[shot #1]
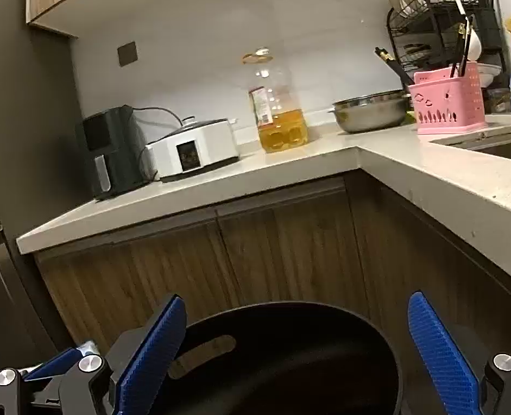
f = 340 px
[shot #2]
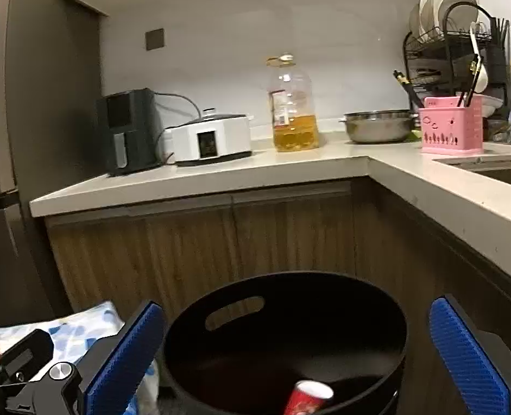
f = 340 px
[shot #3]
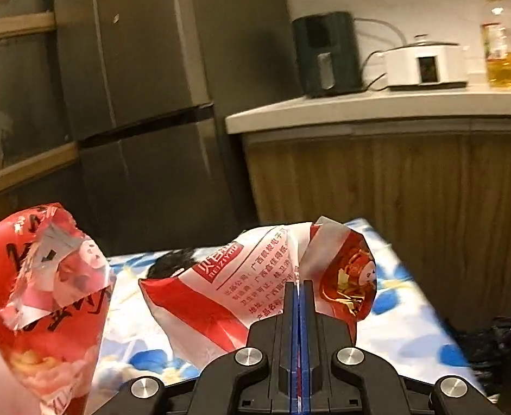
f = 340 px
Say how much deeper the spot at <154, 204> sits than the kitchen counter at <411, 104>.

38.0 cm

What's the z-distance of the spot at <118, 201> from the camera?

113.9 cm

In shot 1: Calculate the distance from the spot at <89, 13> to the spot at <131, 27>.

20.7 cm

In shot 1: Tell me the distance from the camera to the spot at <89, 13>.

101.7 cm

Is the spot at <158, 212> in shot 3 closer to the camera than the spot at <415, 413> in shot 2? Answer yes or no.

No

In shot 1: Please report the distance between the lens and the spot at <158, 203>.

73.2 cm

